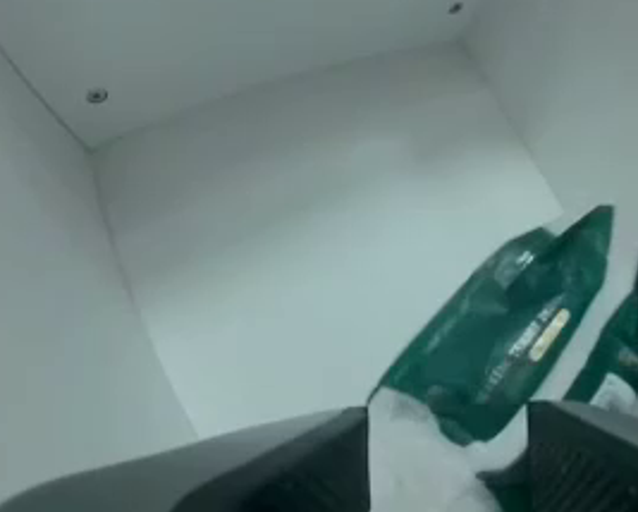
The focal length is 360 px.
| viewer distance to the pack at (x=524, y=321) (centimeters) | 15 |
| shallower of the point at (x=471, y=364) and the point at (x=428, y=51) | point at (x=471, y=364) |
| the pack at (x=524, y=321) to the point at (x=426, y=5) straight line (centimeters) | 28 |
